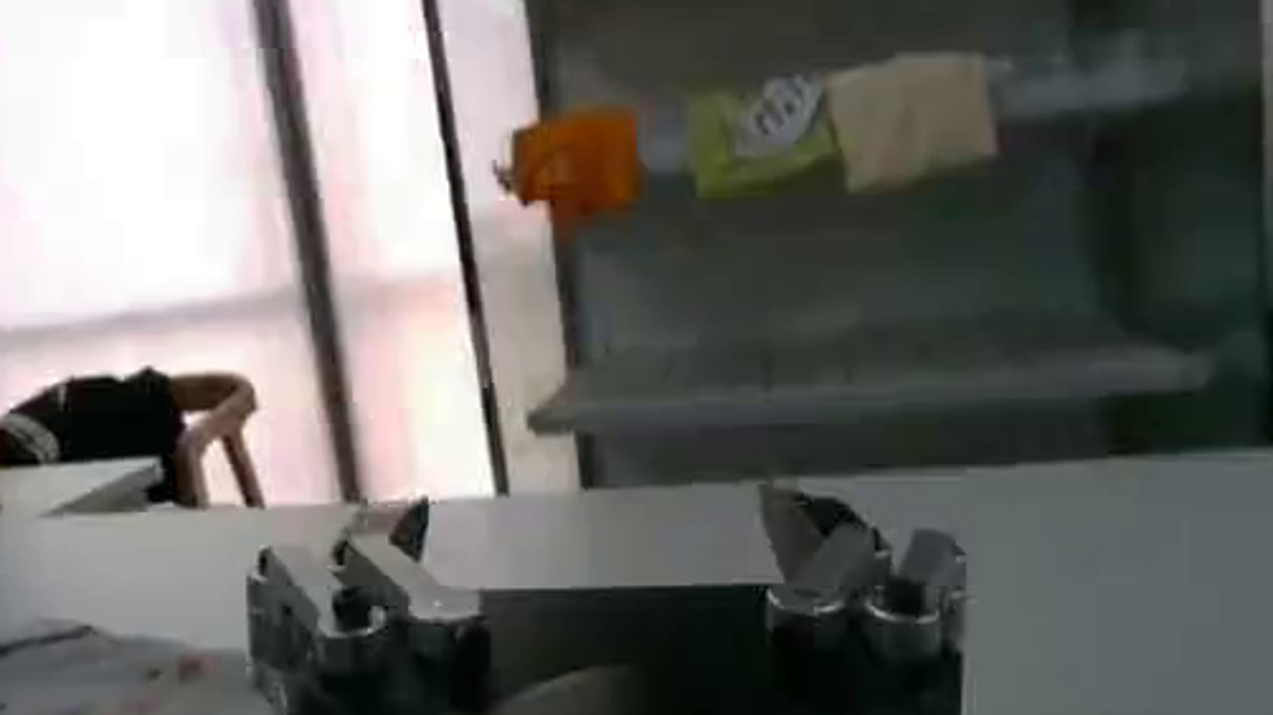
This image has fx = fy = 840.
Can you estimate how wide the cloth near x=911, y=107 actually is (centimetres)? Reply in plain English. Best guess: 19.2 cm.
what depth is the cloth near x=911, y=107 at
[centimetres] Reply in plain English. Looks like 107.6 cm.
